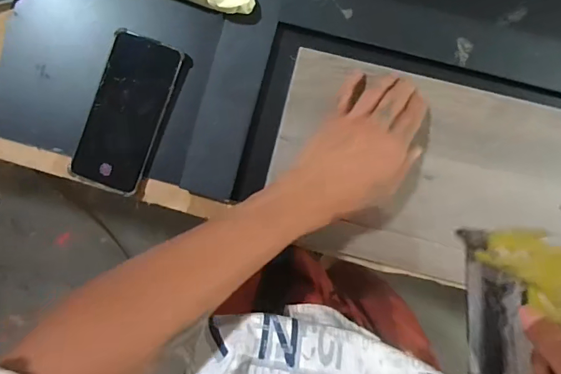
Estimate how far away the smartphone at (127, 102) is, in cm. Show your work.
Opposite edges: (152, 38), (100, 187)
Physical size across the line of sight ≈ 16.6 cm
Size in pixels = sqrt((152 - 100)^2 + (187 - 38)^2) = 158 px
Focal length ≈ 420 px
Distance from the camera = focal length * physical size / size in pixels = 420 * 16.6 / 158 = 44.1 cm
